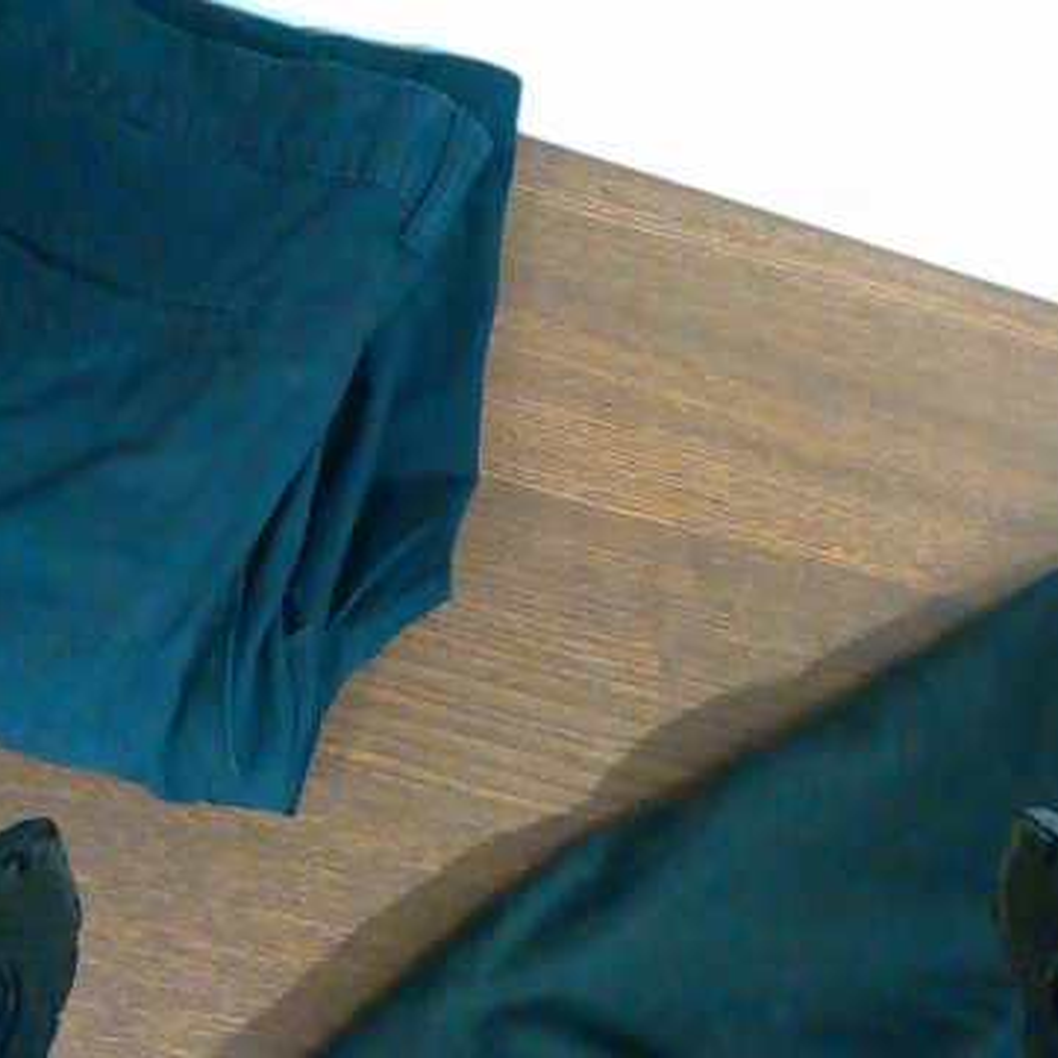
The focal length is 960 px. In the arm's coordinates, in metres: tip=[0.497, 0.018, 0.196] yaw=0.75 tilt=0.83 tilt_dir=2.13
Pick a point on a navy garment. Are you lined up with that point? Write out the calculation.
Navy garment: pixel (54, 251)
Spot straight below the gripper: (398, 880)
Gap right in the picture ≈ -0.117 m
Gap up in the picture ≈ 0.175 m
Picture right, in the arm's axes = (cos(yaw), sin(yaw)) = (cos(0.75), sin(0.75)) = (0.732, 0.682)
Picture up, in the arm's axes = (-sin(yaw), cos(yaw)) = (-0.682, 0.732)
Move = gap right · picture right + gap up · picture up = -0.117 · (0.732, 0.682) + 0.175 · (-0.682, 0.732) = (-0.205, 0.048) m
Target = tip + move = (0.497, 0.018) + (-0.205, 0.048) = (0.292, 0.066) m
Distance to move = √((-0.205)² + 0.048²) = 0.211 m
Lined up (within 0.02 m)? 0.211 ≥ 0.02, so no
